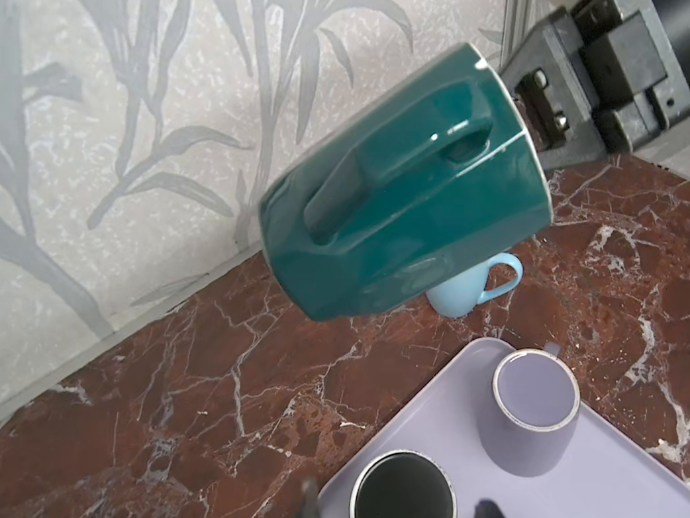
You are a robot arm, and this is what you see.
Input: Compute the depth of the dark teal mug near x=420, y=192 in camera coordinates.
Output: 15.6cm
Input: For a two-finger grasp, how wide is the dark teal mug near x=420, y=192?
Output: 7.0cm
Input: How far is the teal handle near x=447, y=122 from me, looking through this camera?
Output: 13.8cm
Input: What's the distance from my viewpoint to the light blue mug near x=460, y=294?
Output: 50.6cm
